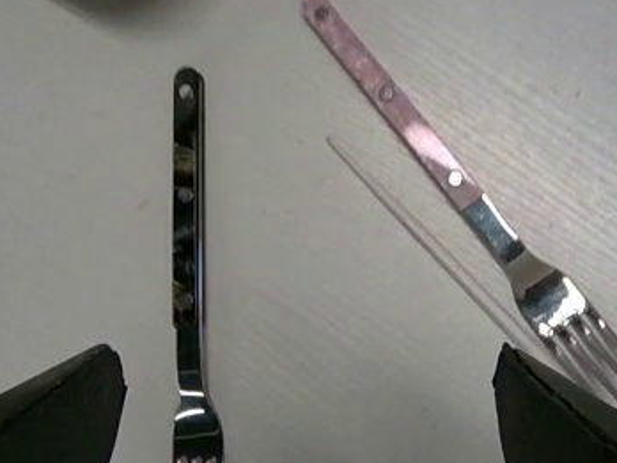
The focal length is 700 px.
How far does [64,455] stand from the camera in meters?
0.117

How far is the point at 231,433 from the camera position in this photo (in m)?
0.303

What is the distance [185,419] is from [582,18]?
0.786 ft

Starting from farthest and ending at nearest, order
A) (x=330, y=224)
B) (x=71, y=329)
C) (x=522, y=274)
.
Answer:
(x=71, y=329)
(x=330, y=224)
(x=522, y=274)

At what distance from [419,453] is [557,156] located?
0.135 meters

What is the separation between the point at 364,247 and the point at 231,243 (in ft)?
0.196

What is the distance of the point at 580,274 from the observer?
276 millimetres

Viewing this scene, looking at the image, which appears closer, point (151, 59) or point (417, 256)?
point (417, 256)

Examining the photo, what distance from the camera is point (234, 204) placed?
1.027 feet

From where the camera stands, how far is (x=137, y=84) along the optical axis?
1.081 feet

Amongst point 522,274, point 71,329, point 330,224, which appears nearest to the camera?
point 522,274

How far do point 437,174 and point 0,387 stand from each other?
0.227 metres

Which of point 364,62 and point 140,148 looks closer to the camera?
point 364,62

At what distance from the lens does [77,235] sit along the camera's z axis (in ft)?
1.082

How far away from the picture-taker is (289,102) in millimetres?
312

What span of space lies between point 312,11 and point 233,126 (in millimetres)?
61

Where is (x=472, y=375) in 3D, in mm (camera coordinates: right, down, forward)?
(68, 60, 282)

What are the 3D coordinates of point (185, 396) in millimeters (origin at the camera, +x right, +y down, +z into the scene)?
(-55, 73, 306)

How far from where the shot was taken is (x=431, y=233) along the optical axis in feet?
0.956

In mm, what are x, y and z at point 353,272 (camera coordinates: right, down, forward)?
(19, 18, 298)

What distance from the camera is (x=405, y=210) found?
29.5 centimetres

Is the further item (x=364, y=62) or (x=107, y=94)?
(x=107, y=94)

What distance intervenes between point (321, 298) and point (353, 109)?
83mm
